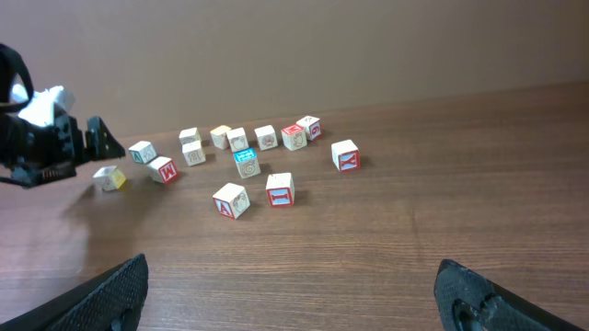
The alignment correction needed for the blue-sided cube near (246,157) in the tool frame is 6.8cm left and 9.9cm down.
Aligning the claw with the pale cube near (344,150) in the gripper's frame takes 6.9cm right and 7.8cm down.
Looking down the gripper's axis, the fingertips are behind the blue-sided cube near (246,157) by 32.5cm.
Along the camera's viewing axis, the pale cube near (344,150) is 40.2cm out.
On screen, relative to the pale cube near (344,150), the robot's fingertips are lower.
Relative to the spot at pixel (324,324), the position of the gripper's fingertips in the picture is higher.
